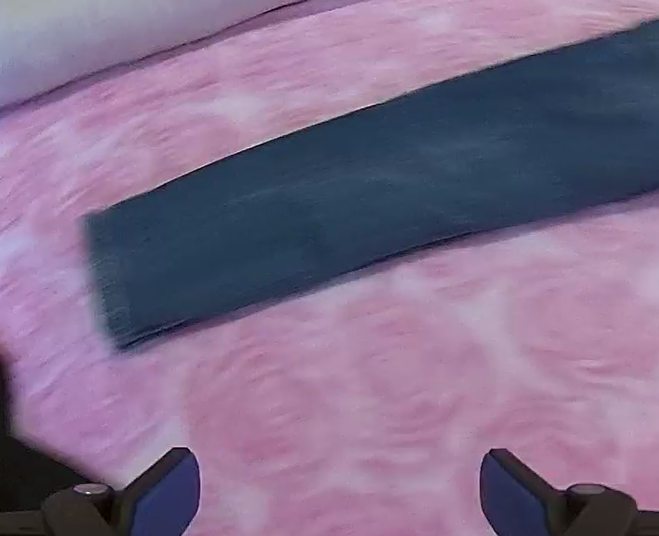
Query: From the viewpoint of this shot, is the jeans located at (460, 161) under 30 cm away?
Result: no
Query: what is distance of the surface at (271, 438) to the camera
Roughly is fine.
Result: Approximately 41 cm.
Query: does the camera sit more than 20 cm from the surface at (98, 184)
Result: yes
Query: the depth at the surface at (218, 528)? Roughly is fine.
Result: It's about 38 cm away.
Query: Which is more close to camera, the surface at (5, 68) or the surface at (112, 314)?
Result: Looks like the surface at (112, 314).
Query: What distance separates the surface at (572, 310) from the camera? Roughly is fine.
Result: The camera is 45 cm from the surface at (572, 310).
Query: How far is the surface at (647, 227) from where the picture was taken? Roughly is fine.
Result: The surface at (647, 227) sits about 49 cm away.
Query: How far are the jeans located at (460, 161) and the surface at (5, 68) from each other? Roughly is fine.
Result: roughly 51 cm
